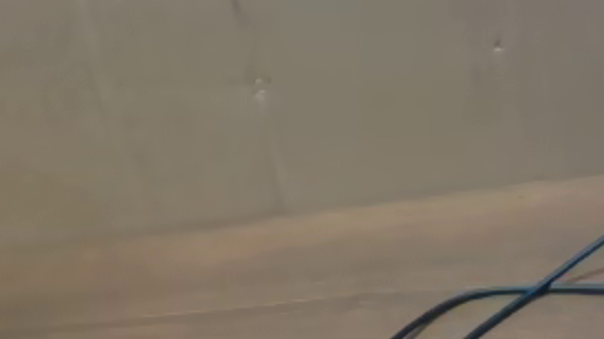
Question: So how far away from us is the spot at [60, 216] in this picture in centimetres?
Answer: 68.8 cm

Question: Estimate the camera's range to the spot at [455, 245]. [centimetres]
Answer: 52.7 cm

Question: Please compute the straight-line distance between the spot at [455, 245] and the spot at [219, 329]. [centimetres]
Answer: 17.9 cm

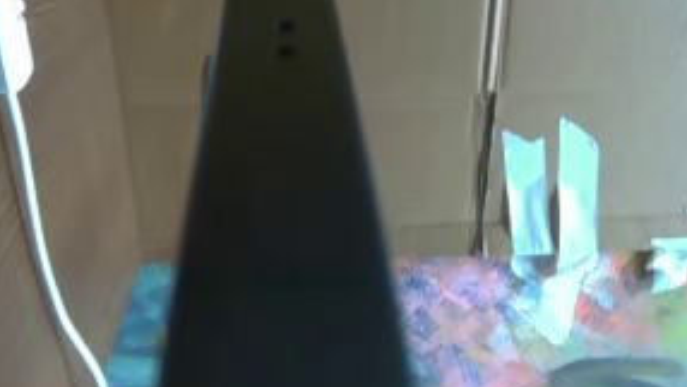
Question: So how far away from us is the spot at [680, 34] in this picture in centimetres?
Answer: 95.7 cm

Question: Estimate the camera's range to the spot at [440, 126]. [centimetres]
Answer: 96.3 cm

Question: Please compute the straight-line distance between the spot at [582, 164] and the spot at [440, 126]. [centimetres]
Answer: 19.1 cm

